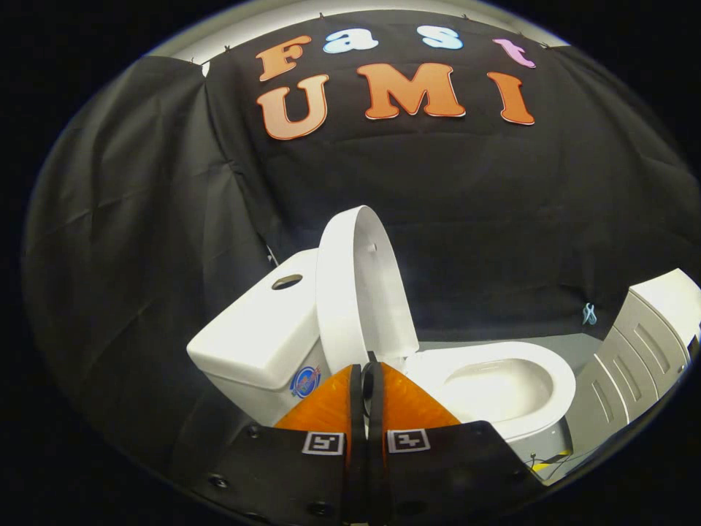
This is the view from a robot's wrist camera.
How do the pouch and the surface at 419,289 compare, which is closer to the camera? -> Not in this picture
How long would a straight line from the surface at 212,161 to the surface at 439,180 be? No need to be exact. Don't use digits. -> One hundred centimetres
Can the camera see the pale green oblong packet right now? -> No
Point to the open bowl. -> 503,383
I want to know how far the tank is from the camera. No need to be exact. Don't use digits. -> Twenty-three centimetres
